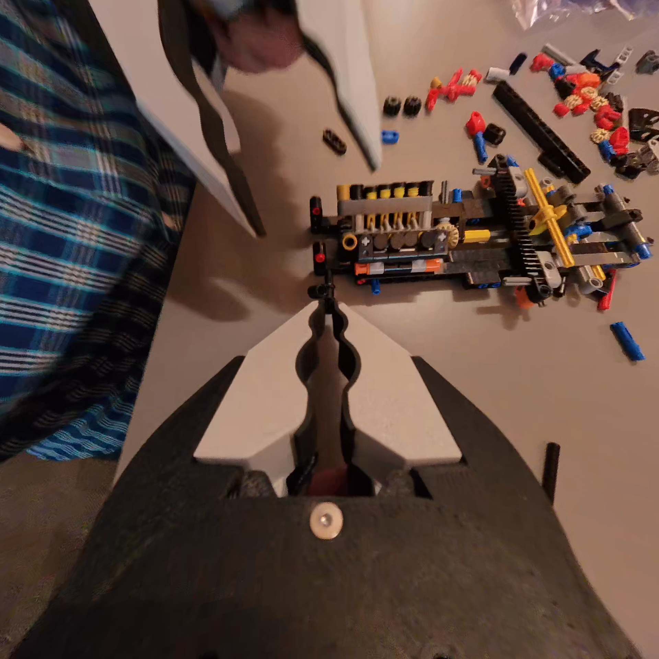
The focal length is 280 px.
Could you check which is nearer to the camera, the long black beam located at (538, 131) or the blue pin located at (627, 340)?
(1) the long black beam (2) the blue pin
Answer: (2)
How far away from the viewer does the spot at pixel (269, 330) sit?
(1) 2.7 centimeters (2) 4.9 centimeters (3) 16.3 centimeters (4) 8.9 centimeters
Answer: (3)
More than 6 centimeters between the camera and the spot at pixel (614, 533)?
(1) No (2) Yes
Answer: (2)
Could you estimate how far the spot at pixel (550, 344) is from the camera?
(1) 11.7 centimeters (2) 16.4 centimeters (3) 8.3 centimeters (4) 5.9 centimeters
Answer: (2)
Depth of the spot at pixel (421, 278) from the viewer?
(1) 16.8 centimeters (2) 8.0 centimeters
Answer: (1)
